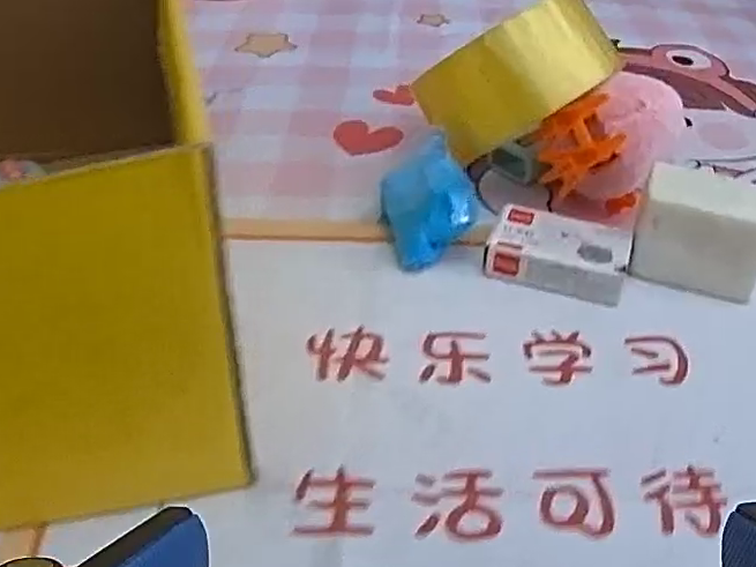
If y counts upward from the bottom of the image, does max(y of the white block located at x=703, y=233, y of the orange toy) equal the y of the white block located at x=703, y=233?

no

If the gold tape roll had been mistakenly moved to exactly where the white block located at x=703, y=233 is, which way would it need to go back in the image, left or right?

left

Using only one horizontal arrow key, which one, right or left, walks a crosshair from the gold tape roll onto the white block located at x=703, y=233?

right

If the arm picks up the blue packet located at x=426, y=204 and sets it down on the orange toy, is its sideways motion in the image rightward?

yes

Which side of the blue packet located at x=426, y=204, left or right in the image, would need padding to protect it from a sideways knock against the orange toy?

right

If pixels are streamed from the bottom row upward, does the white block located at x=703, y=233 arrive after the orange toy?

no

